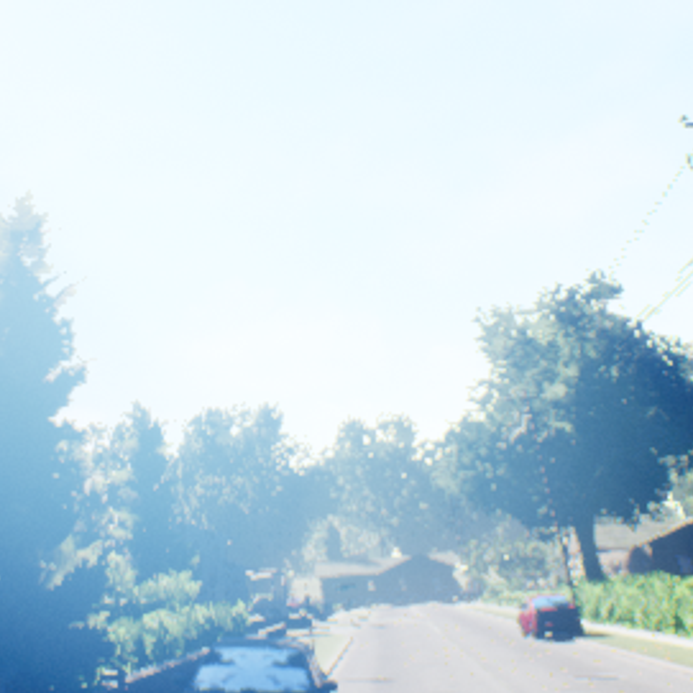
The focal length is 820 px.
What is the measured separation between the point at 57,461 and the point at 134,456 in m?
47.3

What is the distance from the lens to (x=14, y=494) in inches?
589

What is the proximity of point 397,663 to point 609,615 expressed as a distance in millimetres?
17750

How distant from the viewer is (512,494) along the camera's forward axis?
71.2 meters

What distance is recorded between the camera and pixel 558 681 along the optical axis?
2246cm

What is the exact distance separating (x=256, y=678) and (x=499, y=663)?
17.6m

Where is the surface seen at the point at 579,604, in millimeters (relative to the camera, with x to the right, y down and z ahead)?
(11623, 13415, 50817)

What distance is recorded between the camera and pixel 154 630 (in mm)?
22714

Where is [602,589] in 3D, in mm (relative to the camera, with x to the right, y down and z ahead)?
(11185, 10942, 44370)

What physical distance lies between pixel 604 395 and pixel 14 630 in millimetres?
57415

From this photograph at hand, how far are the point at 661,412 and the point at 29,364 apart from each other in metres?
64.2

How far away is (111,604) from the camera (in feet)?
100.0

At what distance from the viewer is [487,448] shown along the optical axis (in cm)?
6666

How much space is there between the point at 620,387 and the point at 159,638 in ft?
176

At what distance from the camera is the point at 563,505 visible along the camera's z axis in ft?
227

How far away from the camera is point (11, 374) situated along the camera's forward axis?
16.1m

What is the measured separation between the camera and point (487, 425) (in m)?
75.8

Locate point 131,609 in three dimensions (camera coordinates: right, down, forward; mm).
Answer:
(-8159, 9592, 30849)
